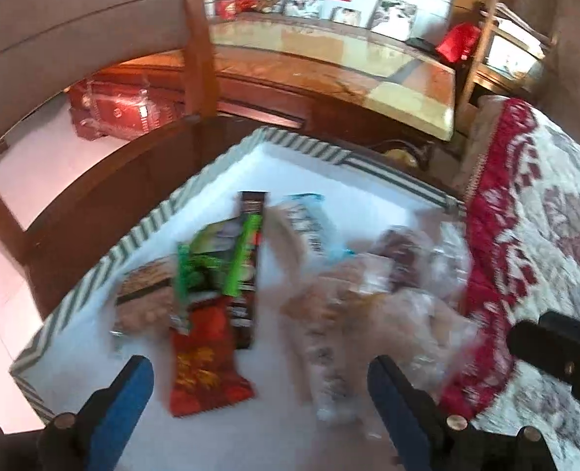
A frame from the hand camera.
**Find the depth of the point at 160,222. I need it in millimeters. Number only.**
221

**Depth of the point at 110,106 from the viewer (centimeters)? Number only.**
89.9

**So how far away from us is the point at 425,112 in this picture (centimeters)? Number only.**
49.3

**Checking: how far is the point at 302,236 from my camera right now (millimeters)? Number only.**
226

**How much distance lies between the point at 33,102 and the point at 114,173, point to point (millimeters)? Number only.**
137

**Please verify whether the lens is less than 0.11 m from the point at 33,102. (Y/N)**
N

